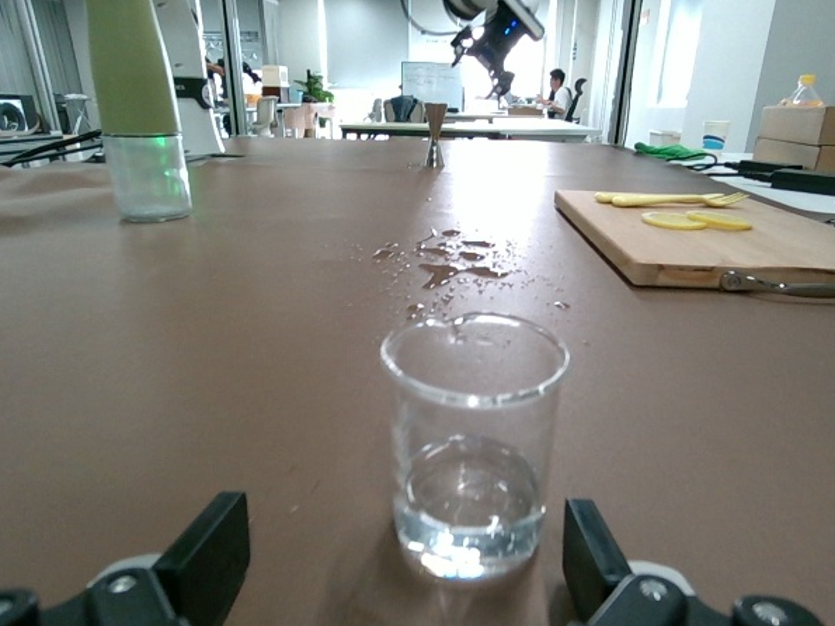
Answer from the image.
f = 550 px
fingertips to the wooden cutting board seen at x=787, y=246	0.41 metres
